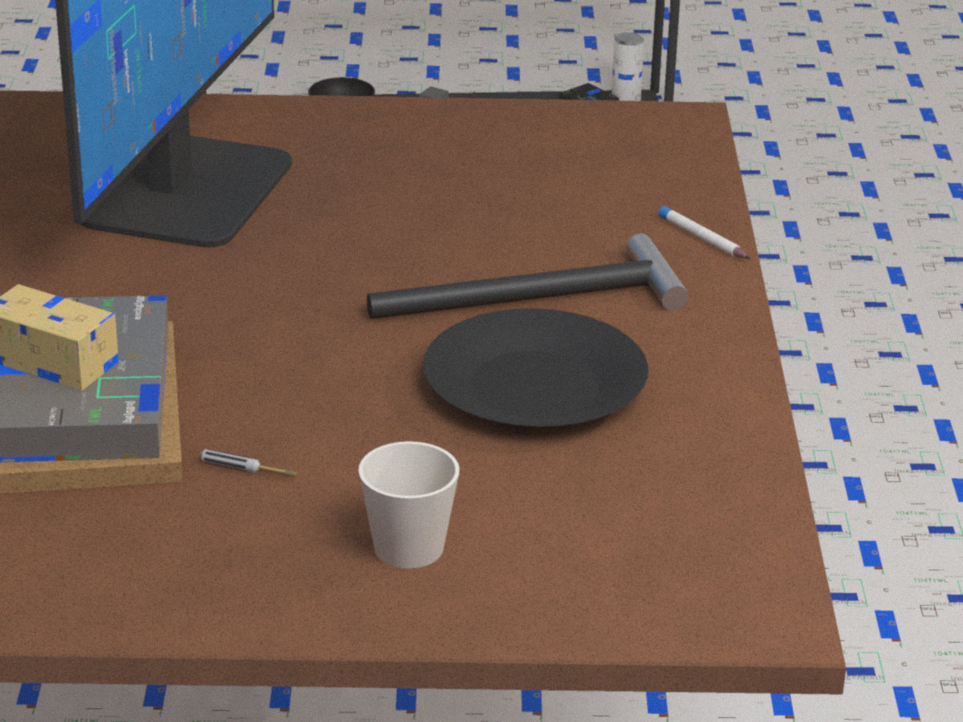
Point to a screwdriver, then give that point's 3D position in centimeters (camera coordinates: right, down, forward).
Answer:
[237, 462], at (-21.0, 8.7, 198.3)

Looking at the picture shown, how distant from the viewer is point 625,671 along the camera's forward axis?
5.836ft

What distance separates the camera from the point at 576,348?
2158 millimetres

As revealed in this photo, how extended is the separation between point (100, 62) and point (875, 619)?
1294 millimetres

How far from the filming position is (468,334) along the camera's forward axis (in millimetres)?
2156

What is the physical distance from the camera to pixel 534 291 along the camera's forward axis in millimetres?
2235

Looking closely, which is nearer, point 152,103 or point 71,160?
point 71,160

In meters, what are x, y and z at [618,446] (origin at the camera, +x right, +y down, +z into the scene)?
(0.121, 0.075, 2.032)

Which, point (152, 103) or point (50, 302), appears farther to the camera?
point (152, 103)

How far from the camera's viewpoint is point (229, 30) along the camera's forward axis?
96.94 inches

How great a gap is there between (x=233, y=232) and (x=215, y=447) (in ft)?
1.252

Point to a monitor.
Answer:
(144,111)

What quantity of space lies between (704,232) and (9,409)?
763 millimetres

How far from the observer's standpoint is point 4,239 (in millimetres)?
2336

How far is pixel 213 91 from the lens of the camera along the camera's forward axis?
4220 millimetres

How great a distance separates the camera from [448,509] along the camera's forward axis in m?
1.858

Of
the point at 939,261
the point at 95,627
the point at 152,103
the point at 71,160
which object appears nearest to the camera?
the point at 95,627

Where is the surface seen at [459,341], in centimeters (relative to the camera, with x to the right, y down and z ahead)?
(-2.1, -1.8, 214.7)

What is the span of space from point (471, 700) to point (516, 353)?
2.413ft
